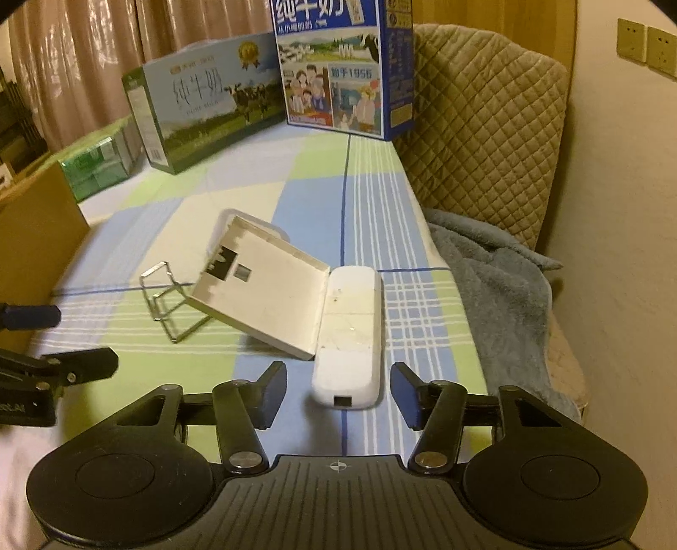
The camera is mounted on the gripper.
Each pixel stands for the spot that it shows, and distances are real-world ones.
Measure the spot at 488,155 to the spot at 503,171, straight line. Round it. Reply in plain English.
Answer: It comes to 2 inches.
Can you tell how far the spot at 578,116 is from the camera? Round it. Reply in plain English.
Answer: About 19 inches from the camera.
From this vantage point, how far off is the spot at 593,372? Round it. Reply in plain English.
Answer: I'd estimate 21 inches.
